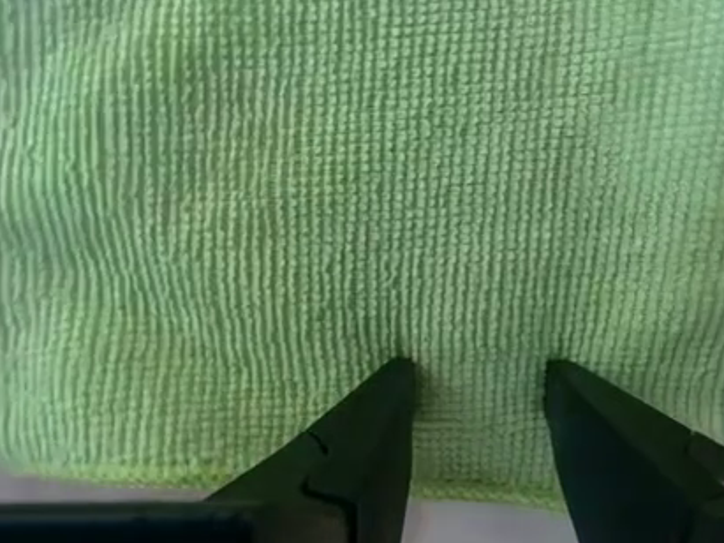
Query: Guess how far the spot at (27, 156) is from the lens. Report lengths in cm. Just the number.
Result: 10.3
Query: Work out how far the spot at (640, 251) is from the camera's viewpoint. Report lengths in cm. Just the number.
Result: 9.2
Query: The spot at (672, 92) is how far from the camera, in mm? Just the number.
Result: 86
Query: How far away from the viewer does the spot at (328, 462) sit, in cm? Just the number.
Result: 6.6
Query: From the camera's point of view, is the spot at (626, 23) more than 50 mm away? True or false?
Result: true
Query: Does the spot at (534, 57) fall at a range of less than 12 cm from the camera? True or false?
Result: true
